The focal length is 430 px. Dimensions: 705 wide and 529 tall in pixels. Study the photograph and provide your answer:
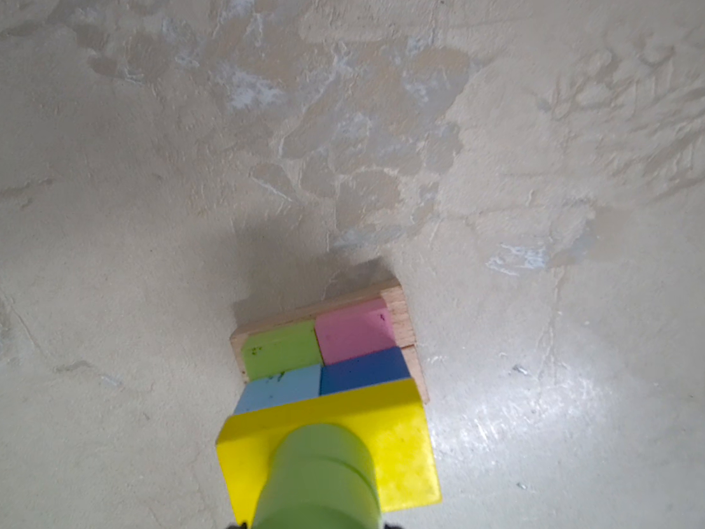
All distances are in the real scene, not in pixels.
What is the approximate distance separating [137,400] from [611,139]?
0.23m

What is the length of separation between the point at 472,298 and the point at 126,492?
18.8 cm

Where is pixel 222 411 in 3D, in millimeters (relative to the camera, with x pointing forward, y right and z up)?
(197, -62, -65)

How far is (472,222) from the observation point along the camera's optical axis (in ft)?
0.61

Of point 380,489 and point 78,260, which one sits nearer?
point 380,489

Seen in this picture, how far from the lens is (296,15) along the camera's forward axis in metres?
0.17

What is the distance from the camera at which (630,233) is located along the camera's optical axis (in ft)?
0.62

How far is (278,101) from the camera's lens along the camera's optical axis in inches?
6.97

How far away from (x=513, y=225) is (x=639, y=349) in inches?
3.02

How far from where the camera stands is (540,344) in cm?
19.7

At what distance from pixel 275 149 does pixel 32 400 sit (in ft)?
0.53

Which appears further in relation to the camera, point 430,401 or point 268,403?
point 430,401

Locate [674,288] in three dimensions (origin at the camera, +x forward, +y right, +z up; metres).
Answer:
(0.195, 0.135, -0.009)

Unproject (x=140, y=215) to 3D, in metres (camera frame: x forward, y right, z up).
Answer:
(0.182, -0.094, 0.020)

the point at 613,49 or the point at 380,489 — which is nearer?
the point at 380,489

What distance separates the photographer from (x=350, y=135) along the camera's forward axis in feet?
0.59

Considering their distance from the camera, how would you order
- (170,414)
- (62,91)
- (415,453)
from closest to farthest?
(415,453), (62,91), (170,414)

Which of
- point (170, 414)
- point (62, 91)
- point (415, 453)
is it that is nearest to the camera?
point (415, 453)

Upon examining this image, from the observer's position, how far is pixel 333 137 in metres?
0.18

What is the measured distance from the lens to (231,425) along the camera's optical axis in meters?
0.13

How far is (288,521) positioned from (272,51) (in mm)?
159

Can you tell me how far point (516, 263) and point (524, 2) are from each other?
0.319 ft

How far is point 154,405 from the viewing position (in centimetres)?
19.5
